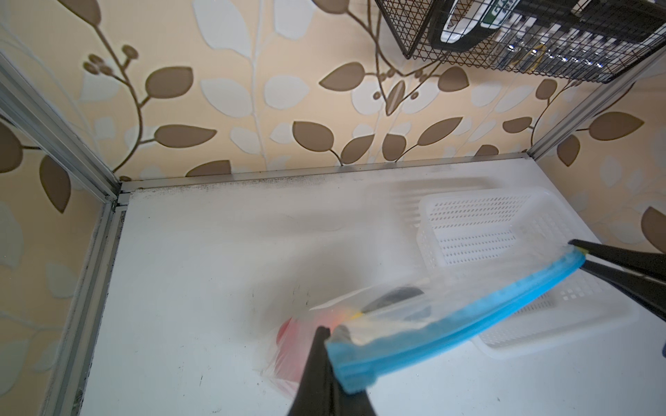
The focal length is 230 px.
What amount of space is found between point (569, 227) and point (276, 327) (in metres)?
0.615

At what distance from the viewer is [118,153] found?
1.472ft

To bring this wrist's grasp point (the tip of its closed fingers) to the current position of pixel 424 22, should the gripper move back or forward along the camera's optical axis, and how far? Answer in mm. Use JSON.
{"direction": "forward", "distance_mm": 137}

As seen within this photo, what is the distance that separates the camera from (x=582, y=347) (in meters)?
0.456

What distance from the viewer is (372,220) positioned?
52.9 cm

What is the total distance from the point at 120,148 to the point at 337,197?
17.23 inches

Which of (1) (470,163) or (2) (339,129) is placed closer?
(2) (339,129)

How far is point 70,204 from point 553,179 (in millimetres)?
1241

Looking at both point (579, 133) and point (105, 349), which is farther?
point (579, 133)

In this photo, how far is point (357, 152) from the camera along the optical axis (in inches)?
23.56

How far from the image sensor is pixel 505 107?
0.593 m

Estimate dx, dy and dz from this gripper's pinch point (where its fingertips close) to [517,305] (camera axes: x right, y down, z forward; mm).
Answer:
(89, -7, 16)

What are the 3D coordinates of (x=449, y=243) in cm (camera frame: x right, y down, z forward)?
(26.5, 7.7, 52.4)

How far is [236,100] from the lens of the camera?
41.4 centimetres

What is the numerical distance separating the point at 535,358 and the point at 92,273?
2.707 ft

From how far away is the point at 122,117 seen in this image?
395 millimetres

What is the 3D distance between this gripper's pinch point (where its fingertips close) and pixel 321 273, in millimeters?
362

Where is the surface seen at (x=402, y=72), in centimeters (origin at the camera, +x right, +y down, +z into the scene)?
(13.4, -24.3, 44.6)

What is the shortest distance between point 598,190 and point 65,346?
1.237 metres

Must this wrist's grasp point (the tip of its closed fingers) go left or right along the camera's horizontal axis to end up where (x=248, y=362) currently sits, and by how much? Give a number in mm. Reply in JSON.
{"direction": "left", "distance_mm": 129}

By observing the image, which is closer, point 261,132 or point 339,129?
point 261,132

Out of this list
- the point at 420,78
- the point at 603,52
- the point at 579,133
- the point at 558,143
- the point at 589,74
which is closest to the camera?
the point at 603,52

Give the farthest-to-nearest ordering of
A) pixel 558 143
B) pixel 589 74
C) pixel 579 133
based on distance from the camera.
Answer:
pixel 558 143 > pixel 579 133 > pixel 589 74

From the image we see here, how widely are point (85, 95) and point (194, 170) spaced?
199mm

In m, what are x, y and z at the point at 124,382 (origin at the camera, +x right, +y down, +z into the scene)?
(-0.293, 0.231, 0.326)

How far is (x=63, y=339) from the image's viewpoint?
37.4cm

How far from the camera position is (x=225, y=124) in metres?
0.448
